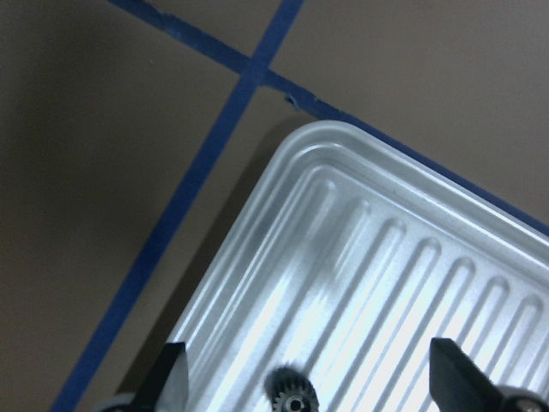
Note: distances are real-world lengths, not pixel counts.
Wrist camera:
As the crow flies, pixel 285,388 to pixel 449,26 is 198 millimeters.
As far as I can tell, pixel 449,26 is 204 millimeters from the camera.
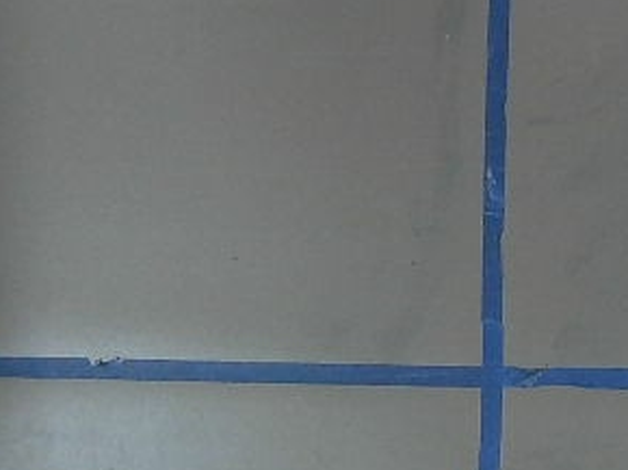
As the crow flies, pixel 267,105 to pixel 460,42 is 94 millimeters.
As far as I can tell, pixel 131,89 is 488 millimeters from the camera.
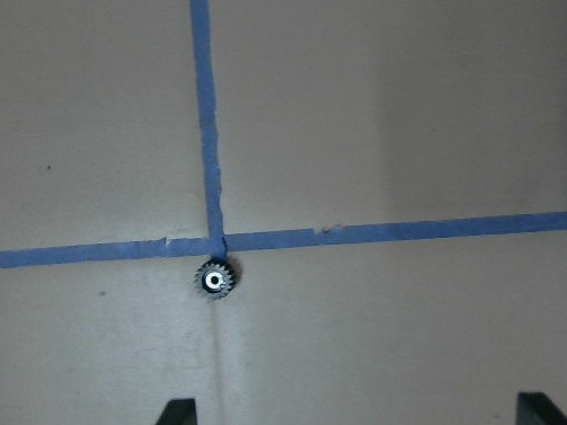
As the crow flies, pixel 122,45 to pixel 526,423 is 266 millimeters.
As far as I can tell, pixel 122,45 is 294 millimeters from the camera.
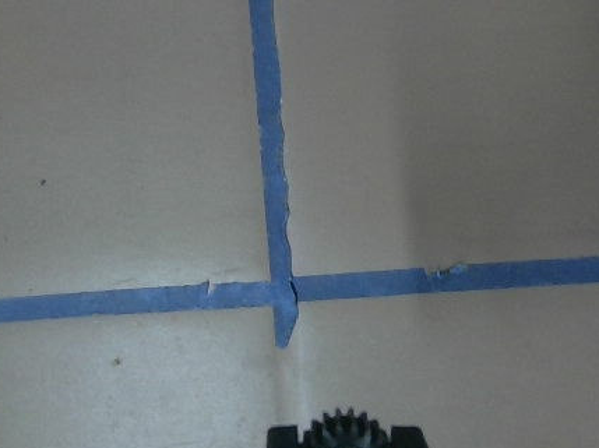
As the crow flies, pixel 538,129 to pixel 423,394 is 109 millimeters.
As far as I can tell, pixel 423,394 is 251 millimeters from the camera.
